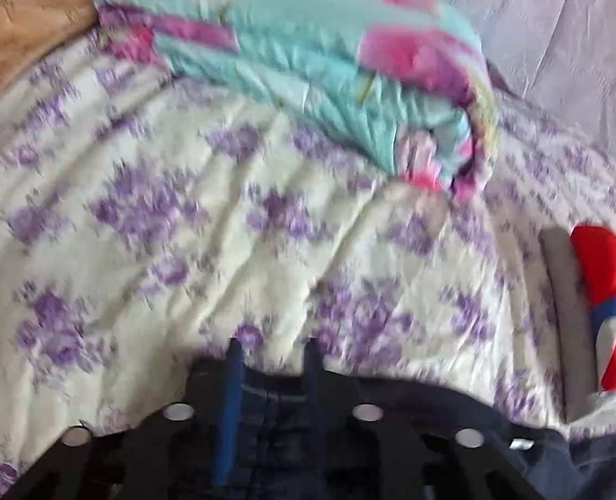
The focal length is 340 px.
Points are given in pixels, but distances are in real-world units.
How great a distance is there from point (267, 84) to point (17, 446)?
0.315m

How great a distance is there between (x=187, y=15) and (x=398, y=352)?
1.082 ft

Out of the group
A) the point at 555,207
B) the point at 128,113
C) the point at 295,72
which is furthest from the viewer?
the point at 555,207

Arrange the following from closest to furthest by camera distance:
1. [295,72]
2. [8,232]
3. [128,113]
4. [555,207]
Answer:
[8,232]
[128,113]
[295,72]
[555,207]

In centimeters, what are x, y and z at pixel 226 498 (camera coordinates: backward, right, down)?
(-12.0, -3.4, 11.4)

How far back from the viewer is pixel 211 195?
211mm

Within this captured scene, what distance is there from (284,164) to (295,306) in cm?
11.1

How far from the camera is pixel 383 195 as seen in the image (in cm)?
26.3

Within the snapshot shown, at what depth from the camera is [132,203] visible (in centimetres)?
18.8

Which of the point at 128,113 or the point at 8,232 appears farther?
the point at 128,113

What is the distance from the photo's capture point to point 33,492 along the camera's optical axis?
0.121ft

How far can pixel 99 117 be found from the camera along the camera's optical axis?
0.701 ft

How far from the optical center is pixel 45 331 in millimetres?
130

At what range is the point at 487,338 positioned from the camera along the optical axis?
222 millimetres

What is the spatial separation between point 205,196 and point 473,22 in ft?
1.950

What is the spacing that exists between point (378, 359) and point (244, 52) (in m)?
0.268

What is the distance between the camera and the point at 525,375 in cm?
22.7

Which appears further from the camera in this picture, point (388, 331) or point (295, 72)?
point (295, 72)

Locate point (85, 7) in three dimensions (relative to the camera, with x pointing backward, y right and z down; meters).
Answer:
(-0.253, -0.250, -0.296)

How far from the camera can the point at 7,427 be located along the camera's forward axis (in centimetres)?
9.5

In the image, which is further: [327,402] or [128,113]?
[128,113]

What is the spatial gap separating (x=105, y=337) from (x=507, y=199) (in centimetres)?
42.7

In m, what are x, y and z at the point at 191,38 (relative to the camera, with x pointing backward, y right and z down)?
(-0.257, -0.102, -0.201)
